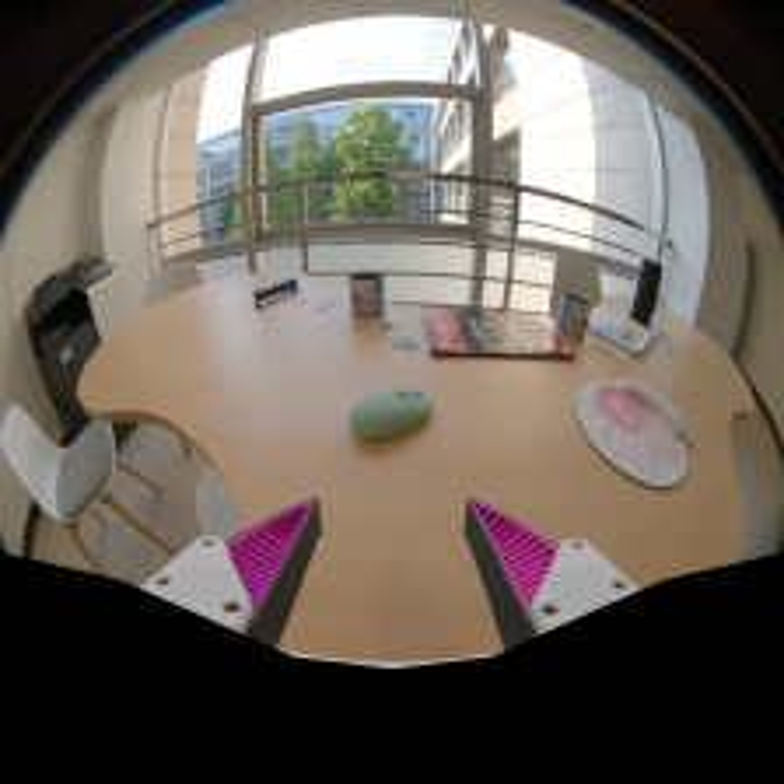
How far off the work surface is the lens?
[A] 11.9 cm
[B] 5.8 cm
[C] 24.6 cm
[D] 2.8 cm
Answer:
C
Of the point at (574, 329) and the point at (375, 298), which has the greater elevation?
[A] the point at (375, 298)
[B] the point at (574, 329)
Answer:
A
